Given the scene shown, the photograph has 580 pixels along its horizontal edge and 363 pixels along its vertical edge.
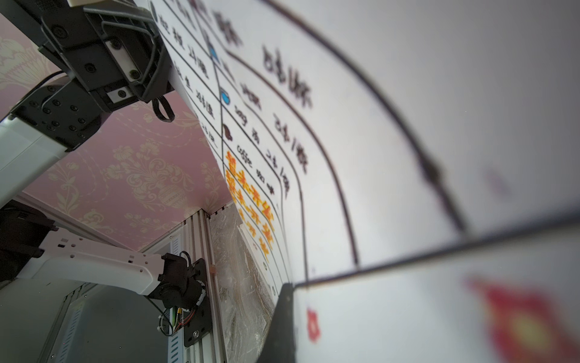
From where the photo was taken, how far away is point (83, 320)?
65.4cm

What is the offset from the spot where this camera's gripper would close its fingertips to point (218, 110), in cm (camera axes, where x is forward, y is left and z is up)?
(3.0, 4.5, 8.9)

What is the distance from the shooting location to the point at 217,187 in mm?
773

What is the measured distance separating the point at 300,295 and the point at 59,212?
86.1 cm

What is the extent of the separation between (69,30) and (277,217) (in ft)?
0.643

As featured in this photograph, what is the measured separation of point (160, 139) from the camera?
616mm

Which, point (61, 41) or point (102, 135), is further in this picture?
point (102, 135)

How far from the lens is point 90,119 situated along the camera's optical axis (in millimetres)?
235

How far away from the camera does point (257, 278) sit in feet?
1.708

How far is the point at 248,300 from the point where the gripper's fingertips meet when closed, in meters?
0.468

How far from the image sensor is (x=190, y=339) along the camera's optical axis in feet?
1.580

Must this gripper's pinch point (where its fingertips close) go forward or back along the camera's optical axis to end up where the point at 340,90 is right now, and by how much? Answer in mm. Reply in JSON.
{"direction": "back", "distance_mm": 53}

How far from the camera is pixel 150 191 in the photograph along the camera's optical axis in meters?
0.680

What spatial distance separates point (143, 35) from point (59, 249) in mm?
383

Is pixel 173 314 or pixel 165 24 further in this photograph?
pixel 173 314

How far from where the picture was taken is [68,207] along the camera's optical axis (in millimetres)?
604

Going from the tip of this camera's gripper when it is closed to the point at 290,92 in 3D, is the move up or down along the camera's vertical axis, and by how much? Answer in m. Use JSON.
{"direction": "up", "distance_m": 0.071}

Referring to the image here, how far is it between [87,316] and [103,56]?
87.3 cm

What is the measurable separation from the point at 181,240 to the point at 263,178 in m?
0.740

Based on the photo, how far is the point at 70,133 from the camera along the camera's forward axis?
0.236 metres

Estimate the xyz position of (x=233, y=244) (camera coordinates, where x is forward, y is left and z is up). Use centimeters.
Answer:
(61.8, 17.1, -18.7)

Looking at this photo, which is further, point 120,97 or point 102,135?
point 102,135

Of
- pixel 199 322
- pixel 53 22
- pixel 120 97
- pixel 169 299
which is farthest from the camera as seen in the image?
pixel 199 322

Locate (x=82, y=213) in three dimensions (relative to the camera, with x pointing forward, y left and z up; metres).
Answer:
(0.628, 0.641, -0.103)

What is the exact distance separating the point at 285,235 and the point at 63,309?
3.601 ft

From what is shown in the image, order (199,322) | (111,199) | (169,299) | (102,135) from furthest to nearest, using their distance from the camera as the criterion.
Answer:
(111,199) > (102,135) > (199,322) > (169,299)

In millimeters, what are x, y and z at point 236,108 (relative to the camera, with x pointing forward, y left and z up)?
(99, 26, 31)
